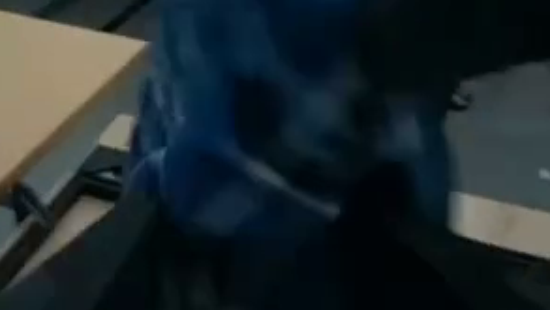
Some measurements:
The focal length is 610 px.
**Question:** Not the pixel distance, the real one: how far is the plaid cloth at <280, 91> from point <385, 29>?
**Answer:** 18mm

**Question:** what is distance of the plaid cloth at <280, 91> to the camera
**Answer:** 94mm

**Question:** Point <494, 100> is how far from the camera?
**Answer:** 2807mm

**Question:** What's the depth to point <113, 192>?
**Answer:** 724mm

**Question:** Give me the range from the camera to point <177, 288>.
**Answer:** 102mm

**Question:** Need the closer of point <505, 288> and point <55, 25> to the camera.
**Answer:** point <505, 288>

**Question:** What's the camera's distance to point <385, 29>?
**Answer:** 87mm

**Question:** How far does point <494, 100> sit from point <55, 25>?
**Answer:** 2242mm

